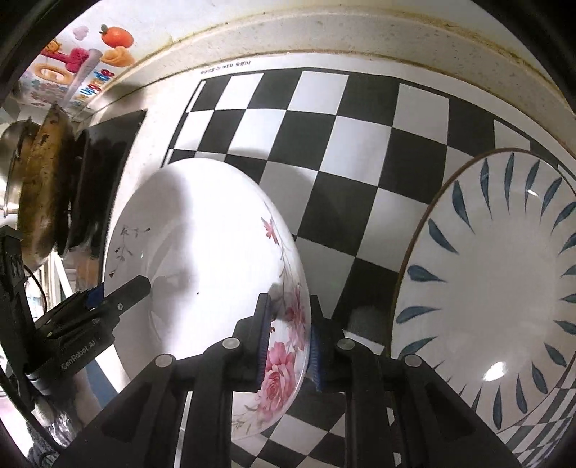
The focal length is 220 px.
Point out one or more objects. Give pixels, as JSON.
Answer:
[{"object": "blue-leaf dish", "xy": [504, 288]}]

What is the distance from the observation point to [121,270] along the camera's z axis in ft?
0.575

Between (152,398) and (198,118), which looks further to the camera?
(198,118)

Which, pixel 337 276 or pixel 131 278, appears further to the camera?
pixel 131 278

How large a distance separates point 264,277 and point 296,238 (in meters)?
0.030

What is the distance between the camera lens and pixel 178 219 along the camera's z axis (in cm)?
16.4

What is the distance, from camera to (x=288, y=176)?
0.431 feet

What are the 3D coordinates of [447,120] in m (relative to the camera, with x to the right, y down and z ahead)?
(0.096, -0.074, 0.092)

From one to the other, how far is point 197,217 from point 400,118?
153mm

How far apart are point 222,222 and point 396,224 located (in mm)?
108

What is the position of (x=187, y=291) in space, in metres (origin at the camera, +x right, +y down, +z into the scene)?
(-0.079, 0.037, 0.164)

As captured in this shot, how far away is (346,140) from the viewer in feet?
0.385

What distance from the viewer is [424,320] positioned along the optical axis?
0.098 metres

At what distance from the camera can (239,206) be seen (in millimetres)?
137

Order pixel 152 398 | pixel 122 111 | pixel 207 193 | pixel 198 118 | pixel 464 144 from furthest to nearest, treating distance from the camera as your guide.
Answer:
1. pixel 122 111
2. pixel 198 118
3. pixel 207 193
4. pixel 464 144
5. pixel 152 398

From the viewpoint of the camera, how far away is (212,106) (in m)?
0.161

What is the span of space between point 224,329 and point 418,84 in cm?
21.5

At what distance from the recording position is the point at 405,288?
0.104 m
